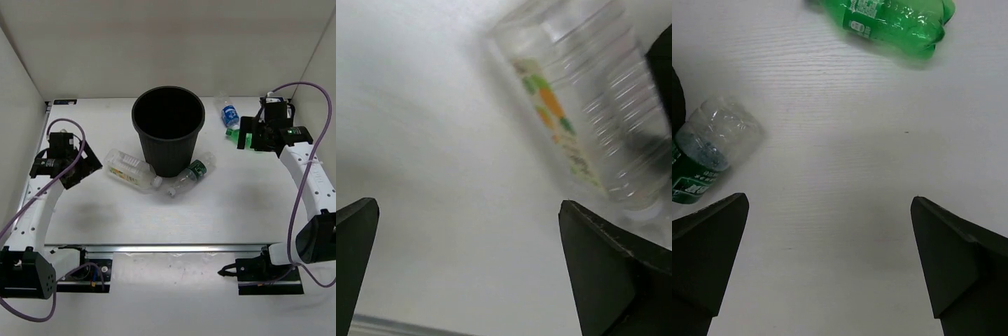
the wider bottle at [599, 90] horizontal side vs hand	right
